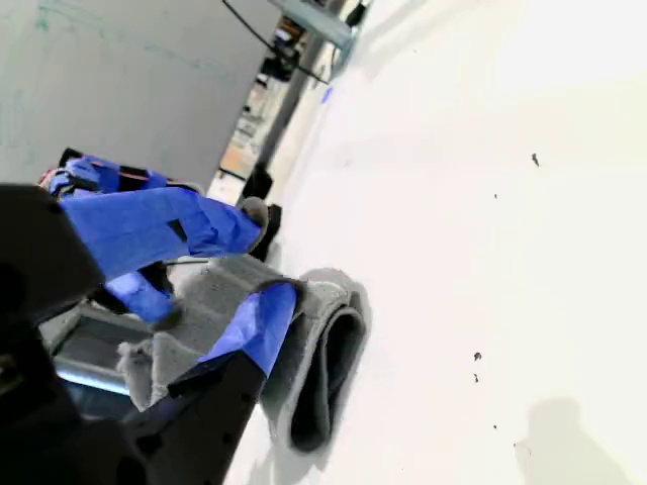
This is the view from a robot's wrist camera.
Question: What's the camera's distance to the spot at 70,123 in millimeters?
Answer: 1122 mm

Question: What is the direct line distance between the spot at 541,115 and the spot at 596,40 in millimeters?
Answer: 33 mm

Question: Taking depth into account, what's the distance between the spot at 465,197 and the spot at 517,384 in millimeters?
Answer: 96 mm

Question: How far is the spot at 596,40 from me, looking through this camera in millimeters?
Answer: 175 mm

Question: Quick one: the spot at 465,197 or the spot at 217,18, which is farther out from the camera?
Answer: The spot at 217,18

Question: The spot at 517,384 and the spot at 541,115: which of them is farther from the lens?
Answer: The spot at 541,115

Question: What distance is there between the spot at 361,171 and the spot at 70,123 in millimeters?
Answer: 1022 mm

